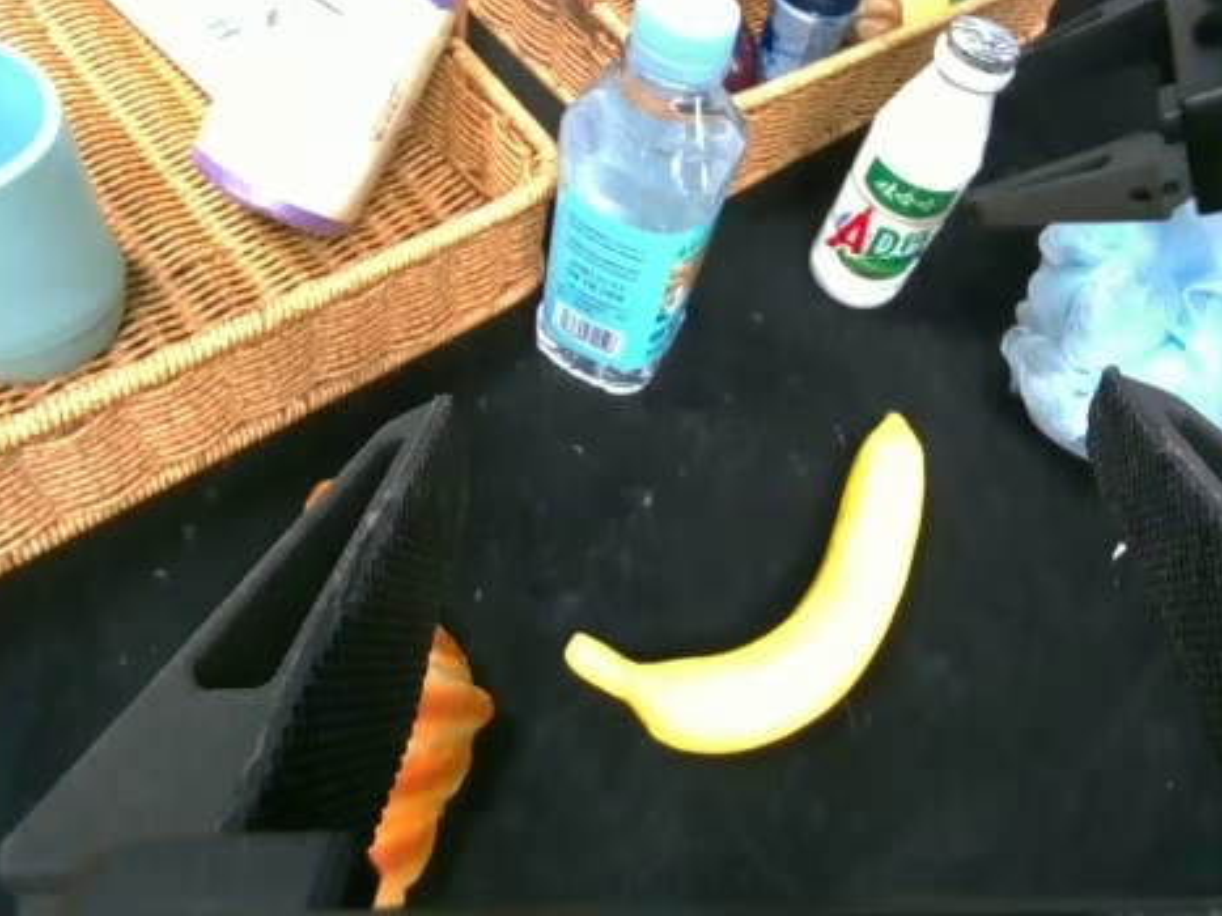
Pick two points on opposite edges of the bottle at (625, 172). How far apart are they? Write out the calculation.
Physical size ≈ 5.7 cm
Opposite edges: (560, 148), (717, 206)
Apparent size = √((717 - 560)² + (206 - 148)²) = 167 px
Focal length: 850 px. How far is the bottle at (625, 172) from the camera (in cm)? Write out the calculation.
Depth = focal length × physical size / apparent size = 850 × 5.7 / 167 = 29.0 cm
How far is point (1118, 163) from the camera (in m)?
0.296
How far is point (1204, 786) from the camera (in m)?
0.351
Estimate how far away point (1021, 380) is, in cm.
40.8
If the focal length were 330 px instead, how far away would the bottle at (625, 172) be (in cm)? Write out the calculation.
Depth = focal length × physical size / apparent size = 330 × 5.7 / 167 = 11.3 cm
